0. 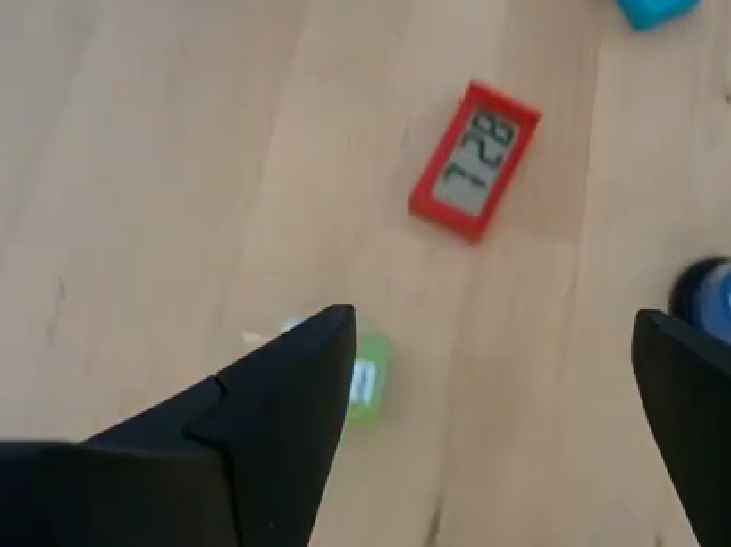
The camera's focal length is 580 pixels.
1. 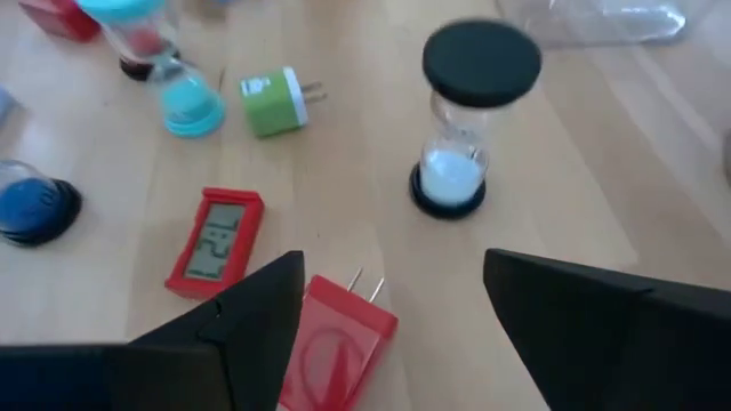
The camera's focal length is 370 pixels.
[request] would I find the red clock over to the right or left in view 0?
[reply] right
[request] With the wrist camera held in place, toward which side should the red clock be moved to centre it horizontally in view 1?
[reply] right
